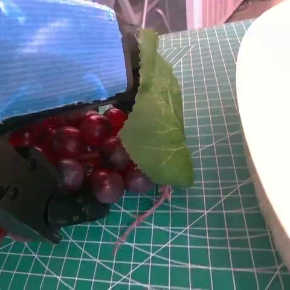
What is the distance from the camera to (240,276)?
107 millimetres

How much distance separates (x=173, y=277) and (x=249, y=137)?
0.072 m

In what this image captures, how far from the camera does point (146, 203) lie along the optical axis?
14.0 cm

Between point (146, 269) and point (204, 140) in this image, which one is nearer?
point (146, 269)

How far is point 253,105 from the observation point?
0.110 metres

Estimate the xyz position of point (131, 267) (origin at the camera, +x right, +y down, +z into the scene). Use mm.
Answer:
(-7, 61, 117)

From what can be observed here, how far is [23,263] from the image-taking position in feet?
0.414

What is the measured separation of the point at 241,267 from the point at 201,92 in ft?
0.464

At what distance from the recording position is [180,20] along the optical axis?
173.0 centimetres

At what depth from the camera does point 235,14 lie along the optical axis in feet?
7.735

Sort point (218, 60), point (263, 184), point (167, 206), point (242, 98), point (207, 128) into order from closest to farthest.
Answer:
point (263, 184) < point (242, 98) < point (167, 206) < point (207, 128) < point (218, 60)

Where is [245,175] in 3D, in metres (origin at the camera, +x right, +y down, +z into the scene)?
(0.059, 0.018, 0.144)

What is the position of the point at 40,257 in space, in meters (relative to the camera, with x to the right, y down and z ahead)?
(-0.059, 0.063, 0.127)

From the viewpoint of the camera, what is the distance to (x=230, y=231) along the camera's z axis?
12.2cm

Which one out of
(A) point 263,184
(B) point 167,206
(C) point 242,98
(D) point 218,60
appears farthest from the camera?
(D) point 218,60

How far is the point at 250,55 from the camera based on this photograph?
0.137 meters

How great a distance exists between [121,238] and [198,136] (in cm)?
8.9

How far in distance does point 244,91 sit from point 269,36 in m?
0.073

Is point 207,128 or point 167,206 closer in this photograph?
point 167,206

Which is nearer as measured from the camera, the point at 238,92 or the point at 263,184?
the point at 263,184

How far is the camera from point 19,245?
13.5 centimetres

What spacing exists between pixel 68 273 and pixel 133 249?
0.036 meters

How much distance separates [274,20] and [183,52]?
0.384ft
